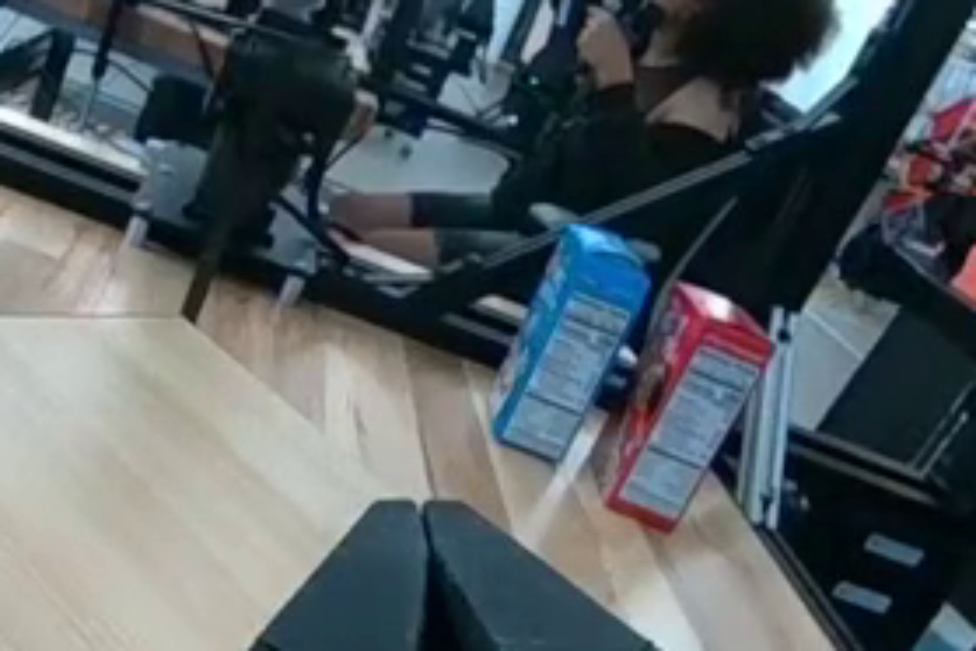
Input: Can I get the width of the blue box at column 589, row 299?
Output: 0.054 m
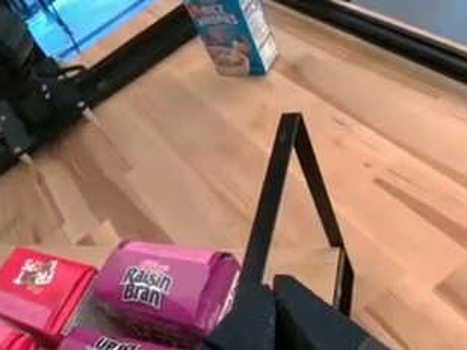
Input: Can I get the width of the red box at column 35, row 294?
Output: 0.043 m
